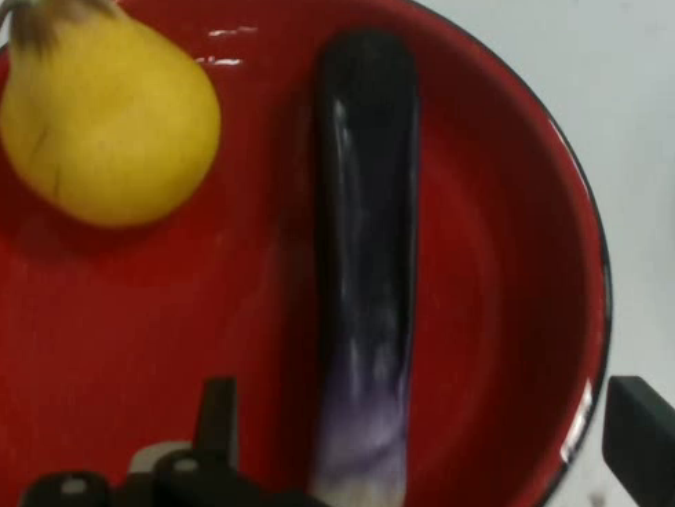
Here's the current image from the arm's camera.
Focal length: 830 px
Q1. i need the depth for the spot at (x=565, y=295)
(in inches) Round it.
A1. 11 inches.

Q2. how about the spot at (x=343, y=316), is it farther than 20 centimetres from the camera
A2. Yes.

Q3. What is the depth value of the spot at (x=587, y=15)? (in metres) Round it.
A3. 0.36 metres.

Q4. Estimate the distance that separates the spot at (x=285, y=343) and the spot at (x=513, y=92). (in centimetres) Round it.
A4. 13 centimetres.

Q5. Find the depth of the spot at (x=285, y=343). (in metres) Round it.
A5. 0.30 metres.

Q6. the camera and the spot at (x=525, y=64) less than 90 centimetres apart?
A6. Yes.

